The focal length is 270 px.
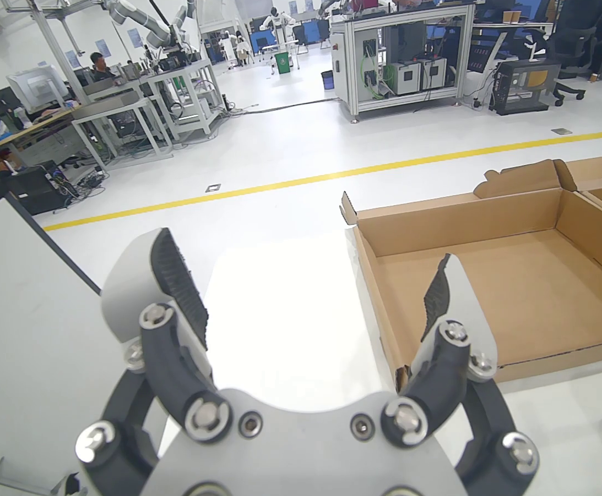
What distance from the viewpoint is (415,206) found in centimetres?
39.9

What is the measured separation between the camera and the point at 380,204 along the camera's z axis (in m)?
1.68

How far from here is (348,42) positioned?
2.44 m

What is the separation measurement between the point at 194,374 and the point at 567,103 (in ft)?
12.39

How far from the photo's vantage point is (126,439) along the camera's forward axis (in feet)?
0.22

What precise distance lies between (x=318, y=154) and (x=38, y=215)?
2989mm

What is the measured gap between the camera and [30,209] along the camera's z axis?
2640 mm

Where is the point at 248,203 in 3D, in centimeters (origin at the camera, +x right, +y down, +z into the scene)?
(-39.6, -33.6, 199.6)

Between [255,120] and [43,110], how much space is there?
2.53 meters

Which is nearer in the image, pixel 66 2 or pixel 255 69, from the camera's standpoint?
pixel 66 2

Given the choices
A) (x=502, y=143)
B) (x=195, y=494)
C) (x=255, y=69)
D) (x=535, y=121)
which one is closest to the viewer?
(x=195, y=494)

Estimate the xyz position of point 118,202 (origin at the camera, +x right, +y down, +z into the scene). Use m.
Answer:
(-1.748, -0.435, 2.479)

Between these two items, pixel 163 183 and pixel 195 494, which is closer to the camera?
pixel 195 494

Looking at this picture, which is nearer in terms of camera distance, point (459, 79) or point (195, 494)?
point (195, 494)

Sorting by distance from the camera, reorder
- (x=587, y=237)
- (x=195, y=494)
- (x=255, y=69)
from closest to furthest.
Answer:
(x=195, y=494)
(x=587, y=237)
(x=255, y=69)

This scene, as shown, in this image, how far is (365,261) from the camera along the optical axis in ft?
1.05

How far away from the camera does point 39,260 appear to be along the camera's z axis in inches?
16.74

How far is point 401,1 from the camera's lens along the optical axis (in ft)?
8.47

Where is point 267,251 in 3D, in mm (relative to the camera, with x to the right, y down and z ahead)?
(-59, 5, 471)

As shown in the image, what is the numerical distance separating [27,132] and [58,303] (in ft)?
10.81

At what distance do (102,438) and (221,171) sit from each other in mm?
2701

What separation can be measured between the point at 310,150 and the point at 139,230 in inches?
64.15

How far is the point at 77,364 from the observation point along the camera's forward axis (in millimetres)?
442
